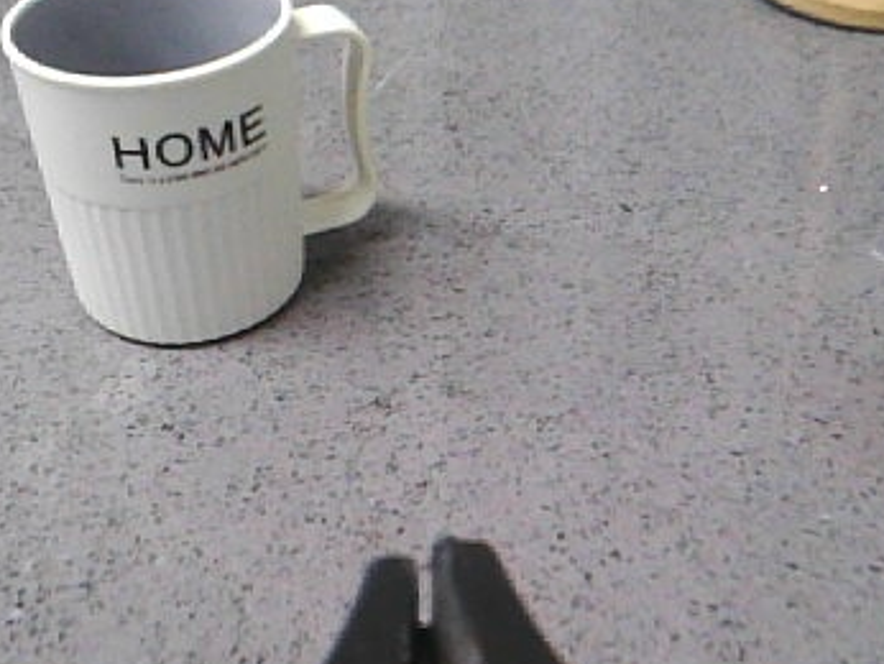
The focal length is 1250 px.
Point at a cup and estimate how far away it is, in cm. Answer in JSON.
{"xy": [157, 77], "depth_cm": 33.4}
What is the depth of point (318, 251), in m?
0.436
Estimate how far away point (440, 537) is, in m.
0.335
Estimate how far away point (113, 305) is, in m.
0.390
